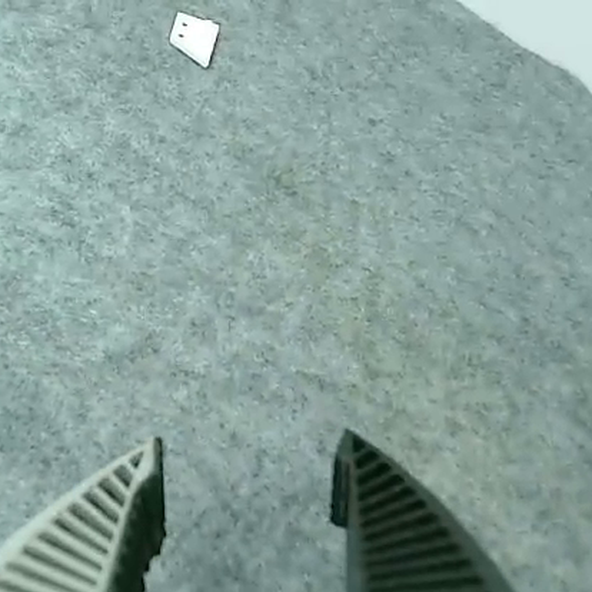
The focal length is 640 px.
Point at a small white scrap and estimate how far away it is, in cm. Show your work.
Position in the image: (193, 36)
Edge pixels: (170, 33), (213, 45)
Apparent size = √((213 - 170)² + (45 - 33)²) = 45 px
Actual size ≈ 2.0 cm
Distance from the camera = focal length × actual size / apparent size = 640 × 2.0 / 45 = 28.4 cm
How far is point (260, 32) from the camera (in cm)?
30.6
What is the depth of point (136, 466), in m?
0.117
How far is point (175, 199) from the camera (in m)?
0.248
